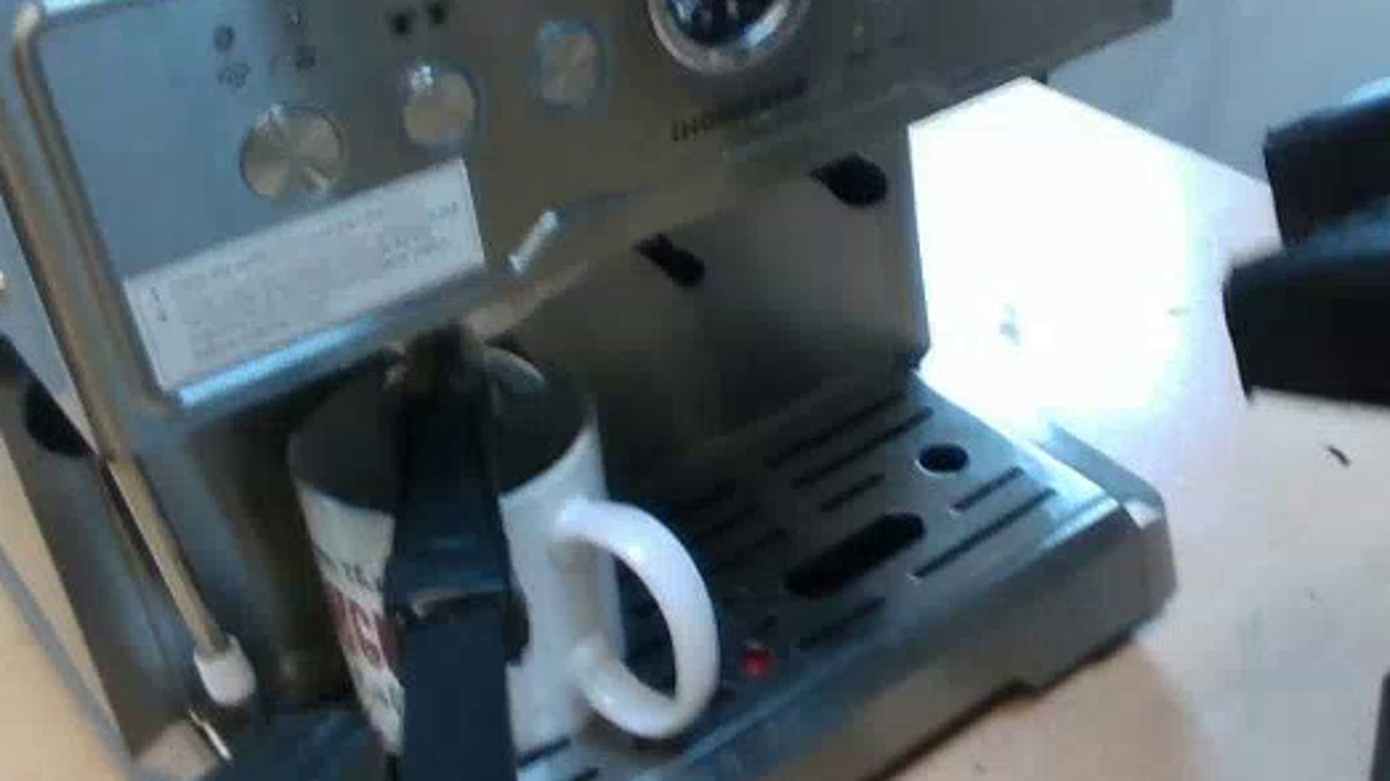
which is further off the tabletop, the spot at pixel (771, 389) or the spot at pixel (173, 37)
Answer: the spot at pixel (173, 37)
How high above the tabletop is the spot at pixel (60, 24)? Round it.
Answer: 31cm
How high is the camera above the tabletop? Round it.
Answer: 41cm
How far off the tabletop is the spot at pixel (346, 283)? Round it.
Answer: 24cm
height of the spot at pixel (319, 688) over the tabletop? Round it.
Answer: 6cm
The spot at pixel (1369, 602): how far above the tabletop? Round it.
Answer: 0cm
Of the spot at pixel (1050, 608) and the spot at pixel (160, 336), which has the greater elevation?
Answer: the spot at pixel (160, 336)
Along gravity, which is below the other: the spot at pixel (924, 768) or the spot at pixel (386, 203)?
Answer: the spot at pixel (924, 768)
